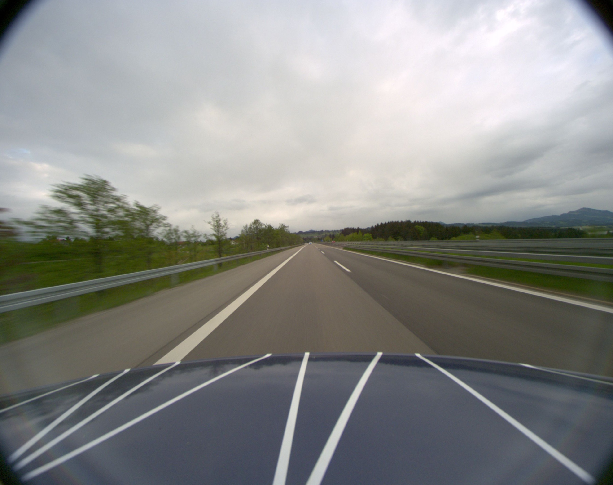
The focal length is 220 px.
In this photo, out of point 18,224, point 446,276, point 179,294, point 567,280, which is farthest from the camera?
point 18,224

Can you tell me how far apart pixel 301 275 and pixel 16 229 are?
1509 cm

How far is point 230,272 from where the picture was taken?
1279cm

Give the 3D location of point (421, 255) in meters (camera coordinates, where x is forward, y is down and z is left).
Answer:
(12.88, 0.65, -6.80)

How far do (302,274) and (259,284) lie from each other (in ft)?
9.43

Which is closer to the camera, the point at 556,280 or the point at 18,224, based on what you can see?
the point at 556,280

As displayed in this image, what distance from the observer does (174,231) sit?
28779mm

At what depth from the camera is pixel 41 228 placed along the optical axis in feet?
39.6

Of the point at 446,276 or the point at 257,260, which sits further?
the point at 257,260

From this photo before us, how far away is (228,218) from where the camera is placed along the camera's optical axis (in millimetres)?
30417

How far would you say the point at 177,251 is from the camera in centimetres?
2434

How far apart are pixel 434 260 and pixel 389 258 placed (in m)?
5.80

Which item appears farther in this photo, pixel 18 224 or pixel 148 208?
pixel 148 208

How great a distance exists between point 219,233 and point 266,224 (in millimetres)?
36705

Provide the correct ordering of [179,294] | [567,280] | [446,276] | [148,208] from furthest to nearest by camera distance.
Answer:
1. [148,208]
2. [446,276]
3. [179,294]
4. [567,280]

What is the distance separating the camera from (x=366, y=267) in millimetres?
13414

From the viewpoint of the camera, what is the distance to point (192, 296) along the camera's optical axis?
7226mm

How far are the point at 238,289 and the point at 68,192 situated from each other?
1487 cm

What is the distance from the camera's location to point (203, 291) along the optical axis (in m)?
7.92

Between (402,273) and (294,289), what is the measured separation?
19.9 ft

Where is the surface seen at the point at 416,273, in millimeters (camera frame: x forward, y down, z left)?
(10538, 1415, -5315)

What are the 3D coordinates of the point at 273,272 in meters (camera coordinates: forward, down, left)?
(12.17, 1.56, 1.93)

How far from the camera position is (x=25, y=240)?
40.2ft
